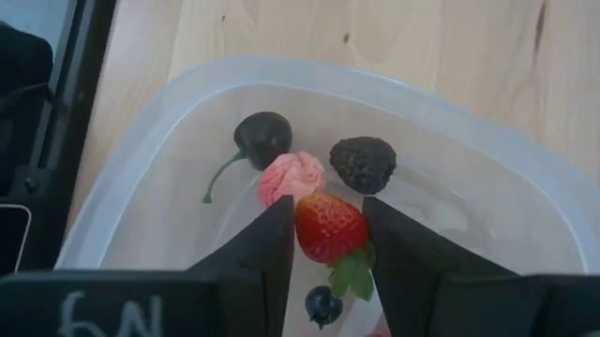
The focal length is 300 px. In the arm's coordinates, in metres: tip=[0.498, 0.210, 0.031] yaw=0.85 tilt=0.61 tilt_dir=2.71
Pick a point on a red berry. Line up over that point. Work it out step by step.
Red berry: at (332, 230)
Spot straight below the gripper: (328, 219)
Error right in the image ≈ 0.003 m
Error up in the image ≈ -0.004 m
Image right, in the arm's axes = (cos(yaw), sin(yaw)) = (cos(0.85), sin(0.85)) = (0.660, 0.751)
Image up, in the arm's axes = (-sin(yaw), cos(yaw)) = (-0.751, 0.660)
Move = error right × image right + error up × image up = 0.003 × (0.660, 0.751) + (-0.004) × (-0.751, 0.660) = (0.005, 0.000) m
Target = tip + move = (0.498, 0.210) + (0.005, 0.000) = (0.503, 0.210) m
Distance to move = √(0.005² + 0.000²) = 0.005 m
Lined up already (within 0.02 m)? 0.005 < 0.02, so yes
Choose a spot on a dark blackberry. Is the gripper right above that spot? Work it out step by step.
Dark blackberry: at (361, 155)
Spot straight below the gripper: (328, 219)
Error right in the image ≈ 0.013 m
Error up in the image ≈ 0.025 m
Image right, in the arm's axes = (cos(yaw), sin(yaw)) = (cos(0.85), sin(0.85)) = (0.660, 0.751)
Image up, in the arm's axes = (-sin(yaw), cos(yaw)) = (-0.751, 0.660)
Move = error right × image right + error up × image up = 0.013 × (0.660, 0.751) + 0.025 × (-0.751, 0.660) = (-0.010, 0.026) m
Target = tip + move = (0.498, 0.210) + (-0.010, 0.026) = (0.488, 0.236) m
Distance to move = √((-0.010)² + 0.026²) = 0.028 m
Lined up (within 0.02 m)? 0.028 ≥ 0.02, so no
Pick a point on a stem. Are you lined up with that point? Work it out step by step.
Stem: at (207, 197)
Spot straight below the gripper: (328, 219)
Error right in the image ≈ -0.064 m
Error up in the image ≈ 0.013 m
Image right, in the arm's axes = (cos(yaw), sin(yaw)) = (cos(0.85), sin(0.85)) = (0.660, 0.751)
Image up, in the arm's axes = (-sin(yaw), cos(yaw)) = (-0.751, 0.660)
Move = error right × image right + error up × image up = -0.064 × (0.660, 0.751) + 0.013 × (-0.751, 0.660) = (-0.052, -0.039) m
Target = tip + move = (0.498, 0.210) + (-0.052, -0.039) = (0.446, 0.171) m
Distance to move = √((-0.052)² + (-0.039)²) = 0.065 m
Lined up (within 0.02 m)? 0.065 ≥ 0.02, so no
